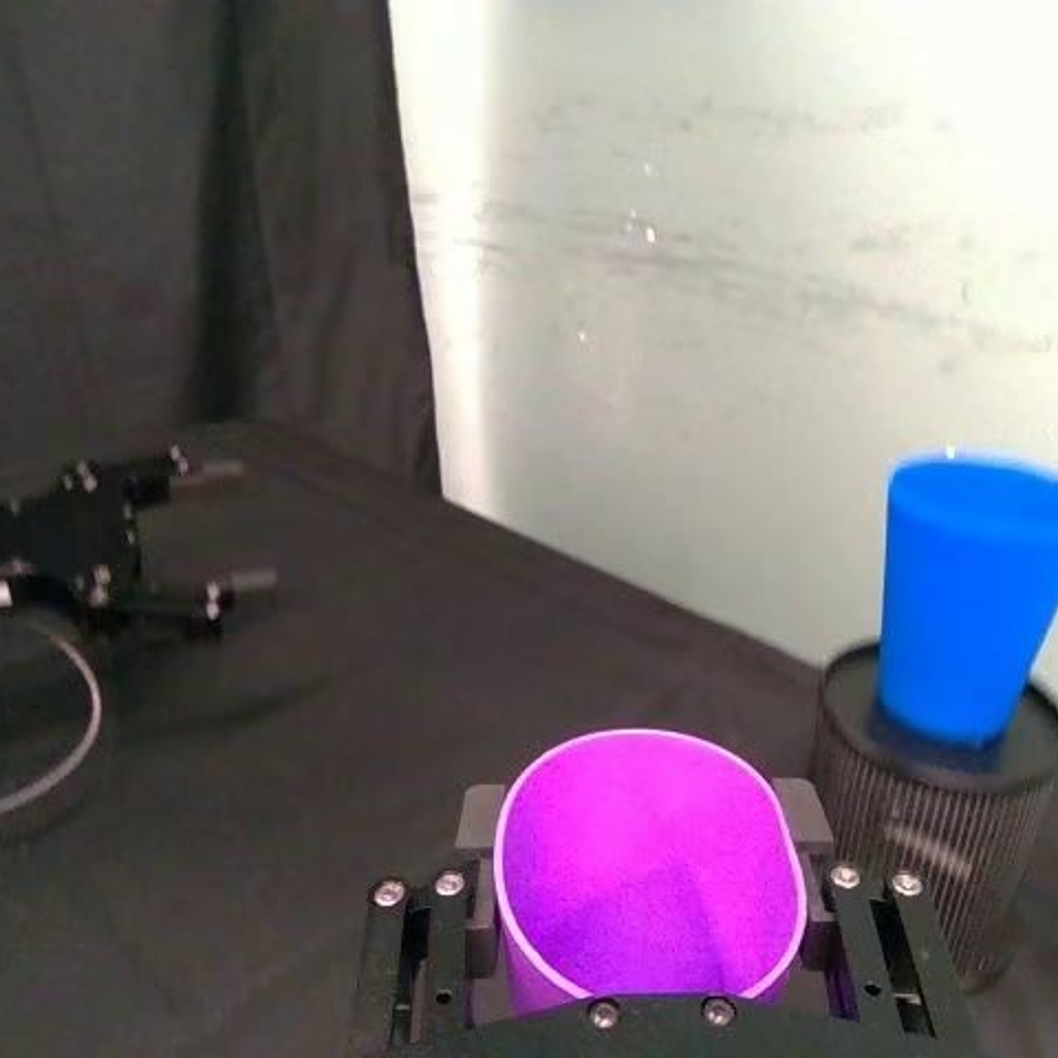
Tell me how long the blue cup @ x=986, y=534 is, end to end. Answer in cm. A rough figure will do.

Estimated 10 centimeters.

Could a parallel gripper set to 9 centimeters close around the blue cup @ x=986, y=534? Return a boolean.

true

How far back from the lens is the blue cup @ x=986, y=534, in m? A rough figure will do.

It's 0.25 meters away.

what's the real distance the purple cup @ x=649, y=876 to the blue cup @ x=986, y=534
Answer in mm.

Roughly 149 millimeters in a straight line.

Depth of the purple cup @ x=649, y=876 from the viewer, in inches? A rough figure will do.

7 inches from the camera.

